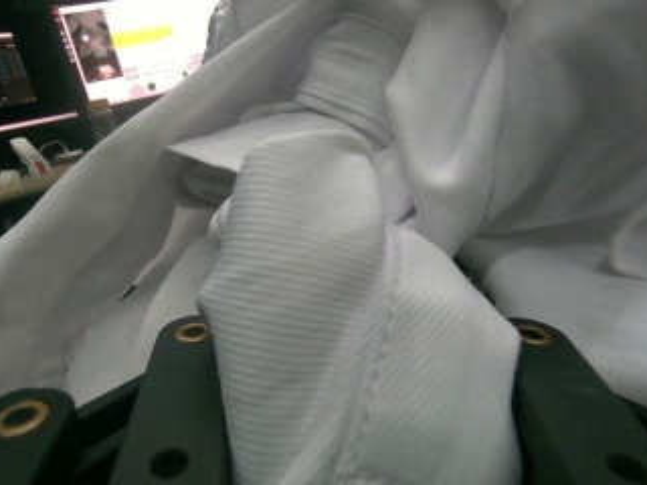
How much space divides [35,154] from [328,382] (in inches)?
49.95

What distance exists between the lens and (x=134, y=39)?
4.352 ft

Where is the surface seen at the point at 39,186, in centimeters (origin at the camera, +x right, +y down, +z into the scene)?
(-66.5, -13.0, 97.2)

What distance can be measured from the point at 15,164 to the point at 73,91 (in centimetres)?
28.0

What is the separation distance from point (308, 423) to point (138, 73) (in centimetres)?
153.0

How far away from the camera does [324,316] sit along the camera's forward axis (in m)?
0.065

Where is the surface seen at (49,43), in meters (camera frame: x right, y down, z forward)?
(-0.803, -0.585, 1.217)

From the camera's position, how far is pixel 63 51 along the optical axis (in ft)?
4.065

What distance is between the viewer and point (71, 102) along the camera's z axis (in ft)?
4.205

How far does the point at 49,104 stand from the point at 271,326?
1.499m

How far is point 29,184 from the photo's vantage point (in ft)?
3.269

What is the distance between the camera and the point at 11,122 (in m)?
1.197

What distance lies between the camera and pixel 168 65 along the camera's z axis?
140.3 centimetres

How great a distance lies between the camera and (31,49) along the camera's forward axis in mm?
1195

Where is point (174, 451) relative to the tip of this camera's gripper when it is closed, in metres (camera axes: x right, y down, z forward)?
(-0.021, 0.021, -0.058)

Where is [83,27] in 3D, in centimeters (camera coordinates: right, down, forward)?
(-71.3, -64.2, 124.3)

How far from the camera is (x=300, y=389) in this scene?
6.3cm
